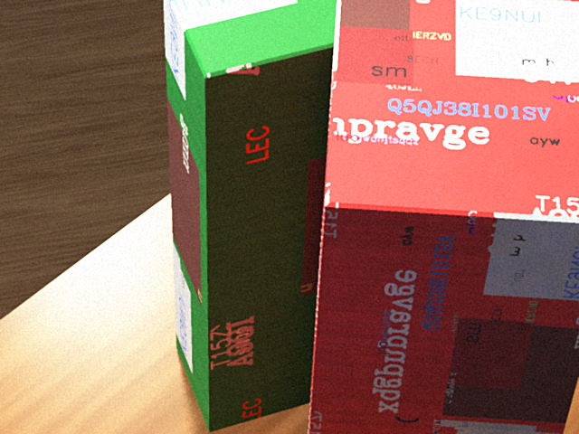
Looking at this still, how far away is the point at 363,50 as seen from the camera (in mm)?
446

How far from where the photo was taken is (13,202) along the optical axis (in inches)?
89.08

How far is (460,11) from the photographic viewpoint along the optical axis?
0.455 m

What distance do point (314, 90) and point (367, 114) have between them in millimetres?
69

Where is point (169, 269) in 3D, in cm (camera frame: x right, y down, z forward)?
(-4.3, 1.9, 66.1)

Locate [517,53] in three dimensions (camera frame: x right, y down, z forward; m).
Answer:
(0.055, -0.040, 0.446)

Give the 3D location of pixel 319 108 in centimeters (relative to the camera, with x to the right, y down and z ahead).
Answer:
(0.8, -3.0, 50.7)

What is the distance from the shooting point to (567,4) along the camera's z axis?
45.7cm

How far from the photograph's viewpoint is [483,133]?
0.430 m

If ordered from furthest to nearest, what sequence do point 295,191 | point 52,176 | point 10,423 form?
point 52,176 → point 10,423 → point 295,191

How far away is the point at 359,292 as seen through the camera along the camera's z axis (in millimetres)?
441

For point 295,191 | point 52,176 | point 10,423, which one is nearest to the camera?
point 295,191

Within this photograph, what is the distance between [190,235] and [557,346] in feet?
0.474

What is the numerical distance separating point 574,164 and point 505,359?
0.198 ft

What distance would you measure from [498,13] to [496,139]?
41 mm

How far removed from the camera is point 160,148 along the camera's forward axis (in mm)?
2323

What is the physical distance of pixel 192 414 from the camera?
2.047 ft

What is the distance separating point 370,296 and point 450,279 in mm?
20

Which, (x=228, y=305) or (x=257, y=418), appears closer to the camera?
(x=228, y=305)

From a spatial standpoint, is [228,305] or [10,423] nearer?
[228,305]

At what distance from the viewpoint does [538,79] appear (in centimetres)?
44.1

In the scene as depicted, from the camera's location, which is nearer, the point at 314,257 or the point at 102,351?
the point at 314,257

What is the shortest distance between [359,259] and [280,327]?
0.157 m
